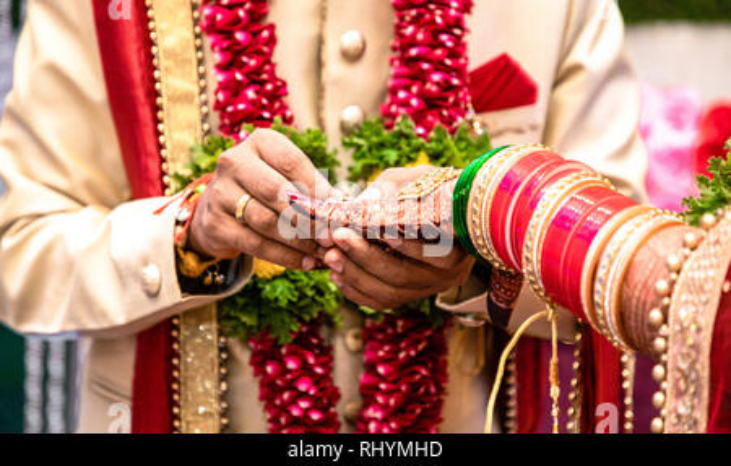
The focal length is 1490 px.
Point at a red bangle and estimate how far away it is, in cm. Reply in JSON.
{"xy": [583, 245], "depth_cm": 79.2}
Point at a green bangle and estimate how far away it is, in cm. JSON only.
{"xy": [465, 198], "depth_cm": 90.2}
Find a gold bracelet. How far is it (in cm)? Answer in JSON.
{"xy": [622, 271], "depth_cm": 77.1}
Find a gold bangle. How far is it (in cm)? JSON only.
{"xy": [608, 265], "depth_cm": 77.7}
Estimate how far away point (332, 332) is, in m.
1.137
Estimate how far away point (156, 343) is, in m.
1.131
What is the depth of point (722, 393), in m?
0.724
